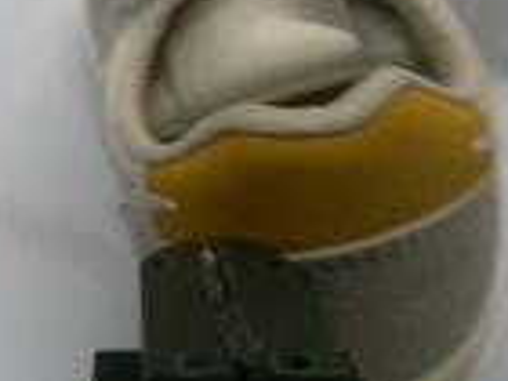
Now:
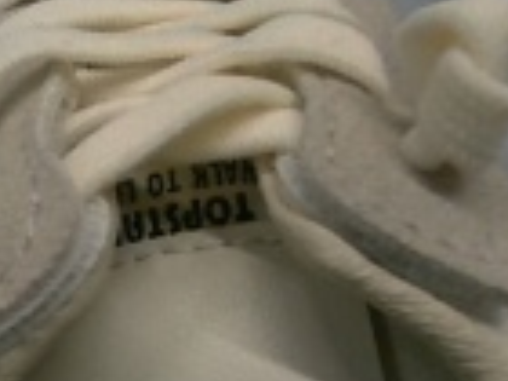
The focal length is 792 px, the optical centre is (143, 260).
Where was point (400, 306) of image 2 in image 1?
out of view
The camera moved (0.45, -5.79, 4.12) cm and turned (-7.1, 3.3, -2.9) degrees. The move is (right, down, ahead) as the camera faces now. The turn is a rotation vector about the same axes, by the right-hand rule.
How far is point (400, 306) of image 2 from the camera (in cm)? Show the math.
Same point in image 1: out of view, so can't triangulate
Estimated depth ≈ 6.4 cm
